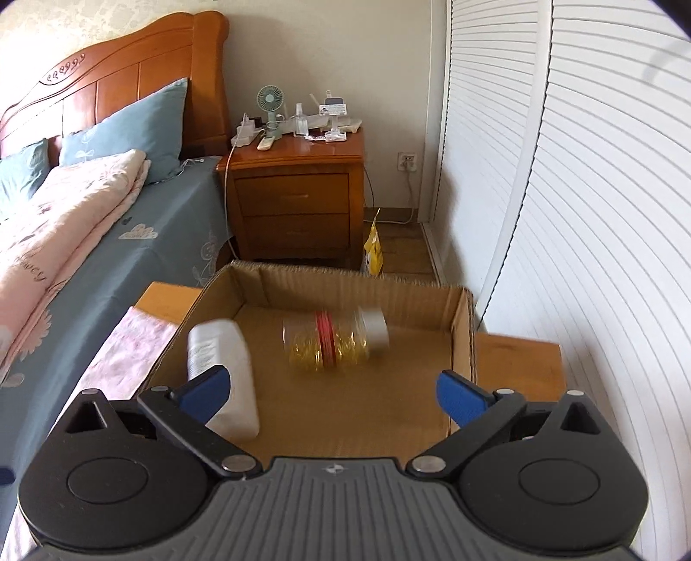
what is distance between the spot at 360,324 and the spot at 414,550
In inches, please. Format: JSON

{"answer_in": 10.4}

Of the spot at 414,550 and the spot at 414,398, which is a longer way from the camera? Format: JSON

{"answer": "spot at 414,398"}

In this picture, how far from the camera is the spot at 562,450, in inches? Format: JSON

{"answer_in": 2.0}

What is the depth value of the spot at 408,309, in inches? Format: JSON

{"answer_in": 12.4}

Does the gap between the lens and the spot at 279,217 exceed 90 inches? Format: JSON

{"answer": false}

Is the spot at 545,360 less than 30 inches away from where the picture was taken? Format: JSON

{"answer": true}

